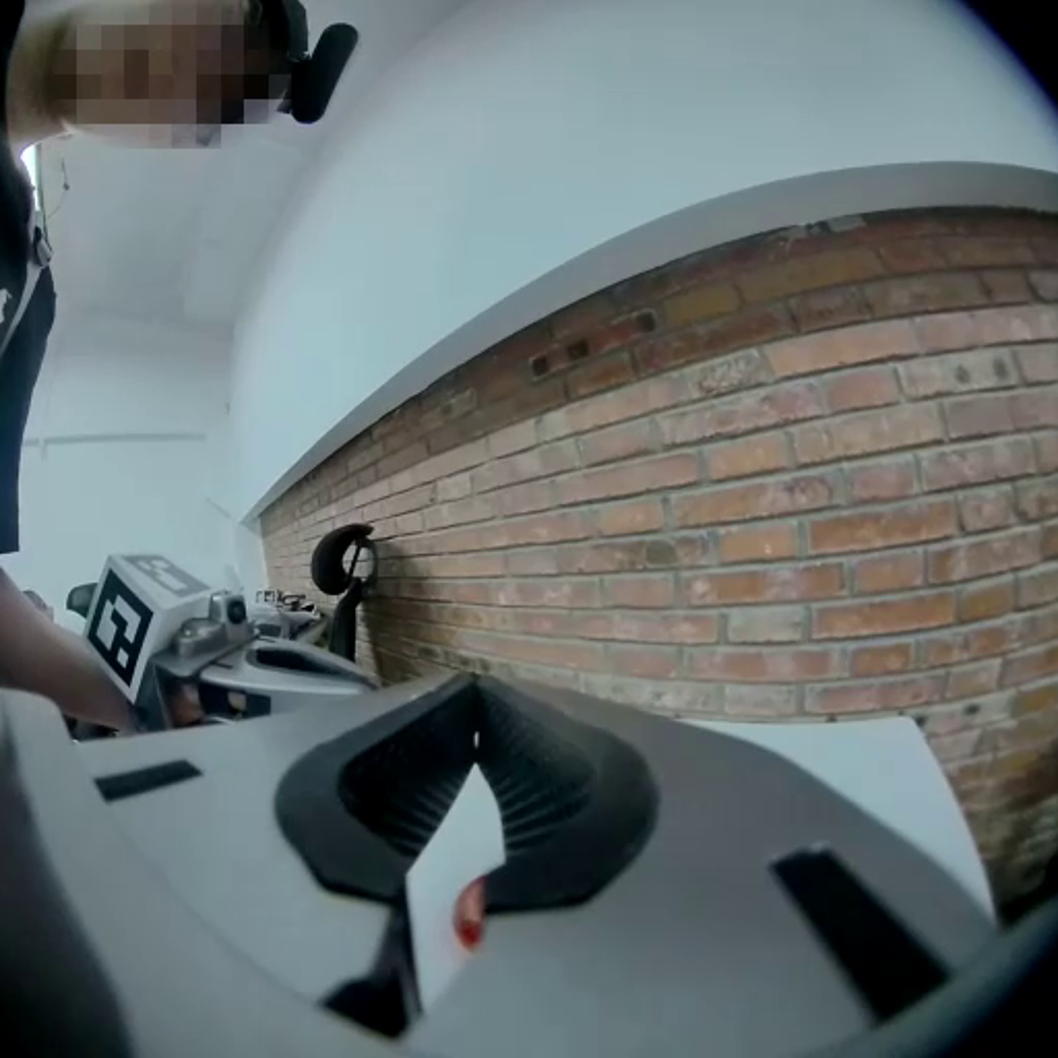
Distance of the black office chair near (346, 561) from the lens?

Estimated at 0.779 meters.

